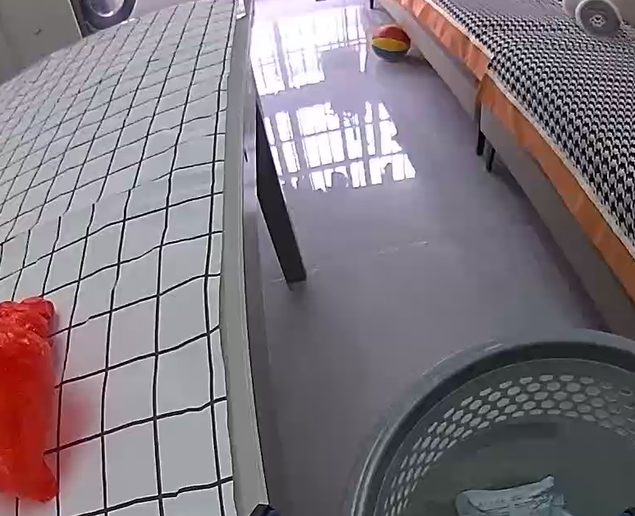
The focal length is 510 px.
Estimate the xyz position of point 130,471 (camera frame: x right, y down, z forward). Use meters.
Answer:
(-0.112, 0.110, 0.254)

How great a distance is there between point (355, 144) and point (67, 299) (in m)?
1.475

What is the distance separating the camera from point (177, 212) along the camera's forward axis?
0.396 m

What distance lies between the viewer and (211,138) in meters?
0.464

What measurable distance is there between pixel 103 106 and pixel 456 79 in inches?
47.66

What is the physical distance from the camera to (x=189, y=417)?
0.268 metres

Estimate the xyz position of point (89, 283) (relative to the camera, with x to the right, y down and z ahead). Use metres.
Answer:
(-0.180, 0.010, 0.367)

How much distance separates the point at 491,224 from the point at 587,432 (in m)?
1.097

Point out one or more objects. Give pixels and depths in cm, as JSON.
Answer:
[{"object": "coloured ball", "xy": [390, 43], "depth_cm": 209.3}, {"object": "grey wrapper", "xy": [506, 507], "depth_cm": 39.8}, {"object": "floor", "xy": [384, 240], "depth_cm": 139.0}]

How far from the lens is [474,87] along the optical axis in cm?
132.4

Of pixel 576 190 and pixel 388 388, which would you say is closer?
pixel 576 190

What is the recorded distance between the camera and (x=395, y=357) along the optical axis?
112.3 centimetres

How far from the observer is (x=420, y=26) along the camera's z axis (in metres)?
1.748

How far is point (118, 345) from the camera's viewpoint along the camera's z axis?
1.042 feet

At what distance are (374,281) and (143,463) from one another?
3.496 ft

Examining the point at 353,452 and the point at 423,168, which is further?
the point at 423,168

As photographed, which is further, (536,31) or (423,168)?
(423,168)

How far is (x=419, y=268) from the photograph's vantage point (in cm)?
129.8
